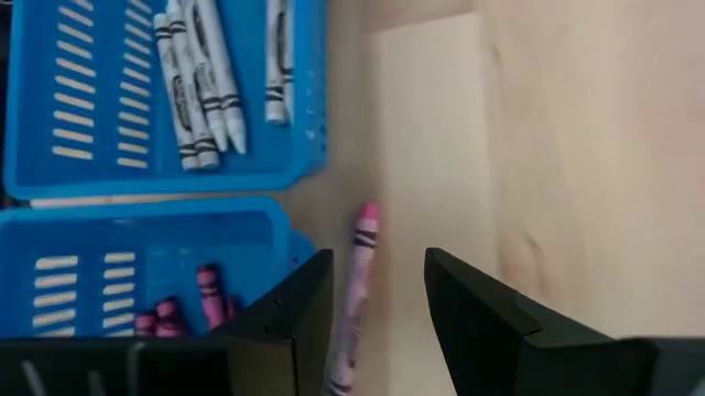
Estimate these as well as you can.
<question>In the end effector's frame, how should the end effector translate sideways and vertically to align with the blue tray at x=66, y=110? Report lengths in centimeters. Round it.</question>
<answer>left: 12 cm; up: 4 cm</answer>
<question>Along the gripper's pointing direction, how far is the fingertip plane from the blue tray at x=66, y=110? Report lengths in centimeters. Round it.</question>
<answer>4 cm</answer>
